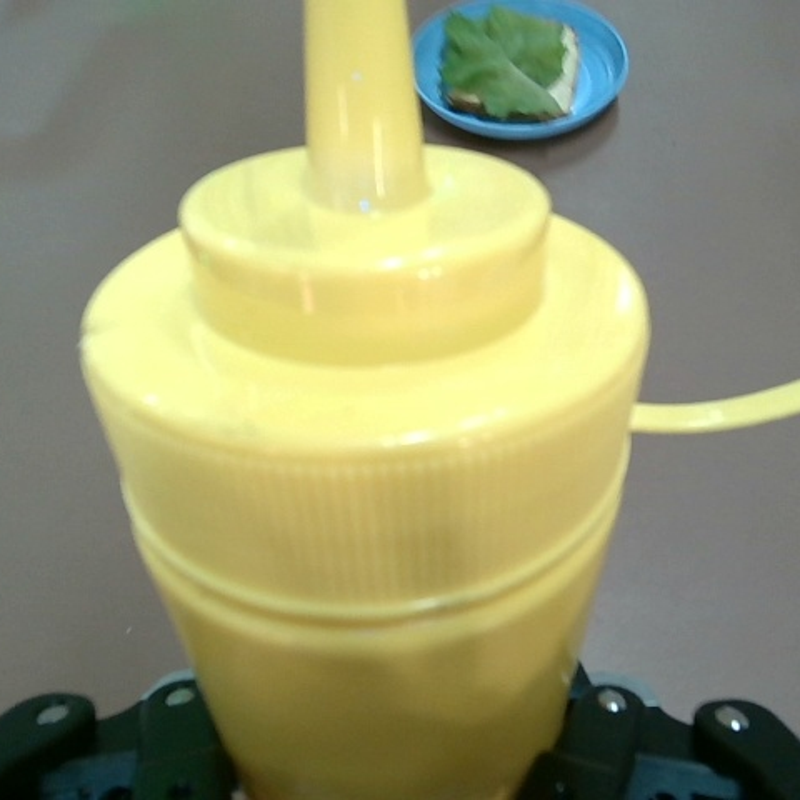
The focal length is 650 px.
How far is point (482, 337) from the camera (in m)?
0.072
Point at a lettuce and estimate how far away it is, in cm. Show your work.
Pixel: (505, 57)
Edge pixels: (442, 59), (562, 66)
Apparent span = √((562 - 442)² + (66 - 59)²) = 120 px
Physical span ≈ 10.9 cm
Depth = focal length · physical span / apparent span = 650 · 10.9 / 120 = 59.0 cm
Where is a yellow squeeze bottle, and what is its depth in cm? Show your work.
Pixel: (364, 379)
Edge pixels: (94, 400), (634, 400)
Apparent span = 634 - 94 = 540 px
Physical span ≈ 6.0 cm
Depth = focal length · physical span / apparent span = 650 · 6.0 / 540 = 7.2 cm
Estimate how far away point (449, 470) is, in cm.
6.3
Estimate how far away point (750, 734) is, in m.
0.101
